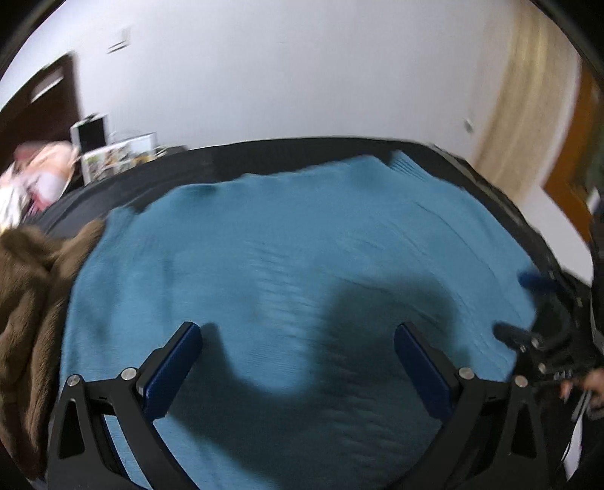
<question>Depth reading at the surface at x=372, y=110 (centimeters)? No need to be exact. Number only.</question>
<answer>76</answer>
<question>In three-dimensional space, how far apart are the surface at x=467, y=261 and the surface at x=455, y=132 (centimeters)? No need to be exact. Number only.</question>
<answer>107</answer>
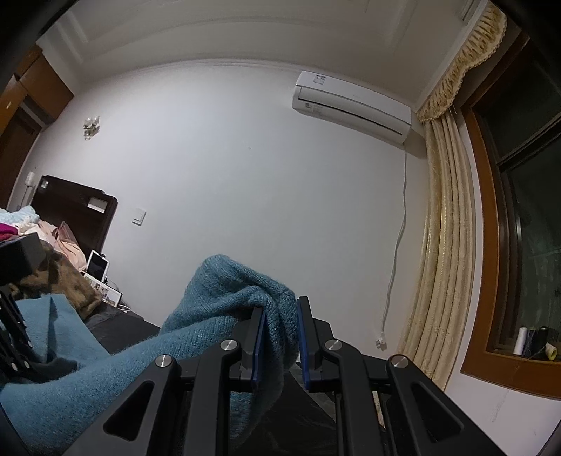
<question>Depth reading at the surface at x=436, y=353 (centimeters)? No need to be exact. Number only.</question>
<answer>75</answer>
<question>In three-dimensional space, how far apart are the surface at x=331, y=144 and the surface at x=231, y=365 (centimeters)? No need to be exact. Number only.</question>
<answer>147</answer>
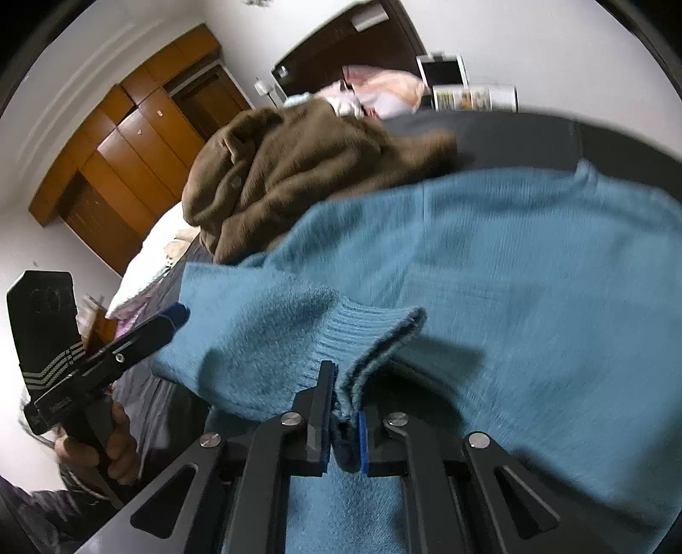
<question>Depth reading at the surface at x=413, y=386 (centimeters)? No need to be exact. Number only.</question>
<answer>12</answer>
<question>In three-dimensional space, how far apart are the surface at x=413, y=386 and the surface at x=333, y=93 (centimeters)? No need to be exact. Number only.</question>
<answer>170</answer>
